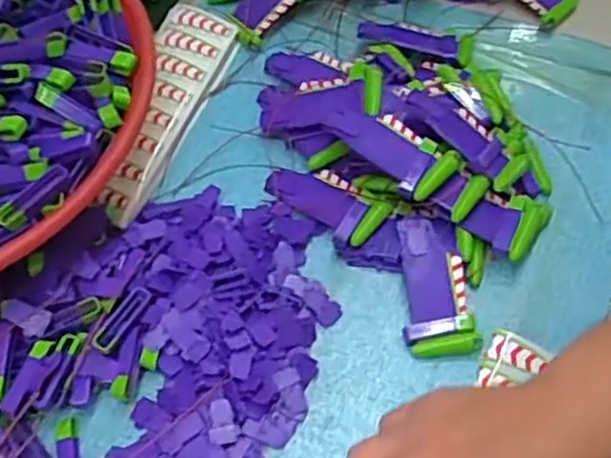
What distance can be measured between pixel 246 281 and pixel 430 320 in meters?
0.12

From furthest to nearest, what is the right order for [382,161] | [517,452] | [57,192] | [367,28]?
[367,28], [382,161], [57,192], [517,452]

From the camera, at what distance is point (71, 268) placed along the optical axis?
1.435 ft

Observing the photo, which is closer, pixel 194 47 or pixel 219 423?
pixel 219 423

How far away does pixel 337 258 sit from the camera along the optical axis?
18.60 inches

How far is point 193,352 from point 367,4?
0.33 metres

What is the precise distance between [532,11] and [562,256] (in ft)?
0.74

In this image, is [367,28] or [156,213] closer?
[156,213]

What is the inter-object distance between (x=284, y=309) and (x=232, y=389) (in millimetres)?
60

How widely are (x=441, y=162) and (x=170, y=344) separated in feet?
0.67

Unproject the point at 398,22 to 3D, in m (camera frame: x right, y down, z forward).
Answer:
(0.077, -0.172, 0.579)

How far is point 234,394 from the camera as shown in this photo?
41.4cm

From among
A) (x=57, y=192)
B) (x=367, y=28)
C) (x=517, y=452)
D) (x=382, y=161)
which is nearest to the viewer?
(x=517, y=452)

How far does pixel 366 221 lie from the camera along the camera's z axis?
461 mm

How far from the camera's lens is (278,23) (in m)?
0.57

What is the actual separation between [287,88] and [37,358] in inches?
10.52

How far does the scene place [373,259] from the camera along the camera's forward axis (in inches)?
18.22

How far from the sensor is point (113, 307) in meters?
0.44

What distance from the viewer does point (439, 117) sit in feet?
1.52

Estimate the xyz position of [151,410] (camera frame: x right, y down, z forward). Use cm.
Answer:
(-9.2, 10.8, 42.0)

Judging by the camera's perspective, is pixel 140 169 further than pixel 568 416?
Yes

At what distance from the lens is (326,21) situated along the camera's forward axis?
0.58 metres

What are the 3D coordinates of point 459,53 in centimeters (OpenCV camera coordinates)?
(12.1, -13.8, 54.6)
